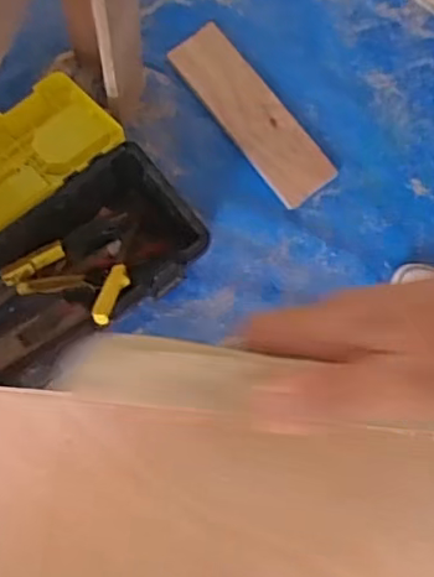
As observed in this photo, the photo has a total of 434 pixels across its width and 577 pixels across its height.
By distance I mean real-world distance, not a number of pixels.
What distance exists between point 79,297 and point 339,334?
759mm

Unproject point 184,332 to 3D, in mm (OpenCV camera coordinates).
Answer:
(-52, 69, 1111)

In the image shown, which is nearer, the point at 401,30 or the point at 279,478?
the point at 279,478

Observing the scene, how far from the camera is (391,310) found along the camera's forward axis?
310 mm

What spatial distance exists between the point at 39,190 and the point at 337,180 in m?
0.481

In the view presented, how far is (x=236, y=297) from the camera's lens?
1.106 metres

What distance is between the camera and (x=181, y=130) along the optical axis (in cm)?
115.3

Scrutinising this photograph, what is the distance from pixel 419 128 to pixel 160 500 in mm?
1035

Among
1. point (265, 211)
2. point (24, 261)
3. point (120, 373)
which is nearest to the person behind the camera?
point (120, 373)

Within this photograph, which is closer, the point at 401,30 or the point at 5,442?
the point at 5,442

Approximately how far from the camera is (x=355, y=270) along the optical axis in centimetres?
114.7

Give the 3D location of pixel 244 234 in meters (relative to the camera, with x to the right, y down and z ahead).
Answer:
(0.044, -0.085, 1.135)

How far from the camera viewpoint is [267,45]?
1200 millimetres

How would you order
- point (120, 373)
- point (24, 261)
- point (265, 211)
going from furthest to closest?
point (265, 211)
point (24, 261)
point (120, 373)

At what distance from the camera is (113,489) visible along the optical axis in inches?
12.79

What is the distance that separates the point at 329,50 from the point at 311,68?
0.045m

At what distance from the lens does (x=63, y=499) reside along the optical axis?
1.065 ft

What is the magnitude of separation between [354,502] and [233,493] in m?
0.055

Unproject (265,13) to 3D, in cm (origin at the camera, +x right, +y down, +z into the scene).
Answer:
(8.1, -46.1, 121.7)

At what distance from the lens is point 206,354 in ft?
1.029

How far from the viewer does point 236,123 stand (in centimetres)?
118.3

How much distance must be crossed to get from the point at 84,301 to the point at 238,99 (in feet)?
1.403
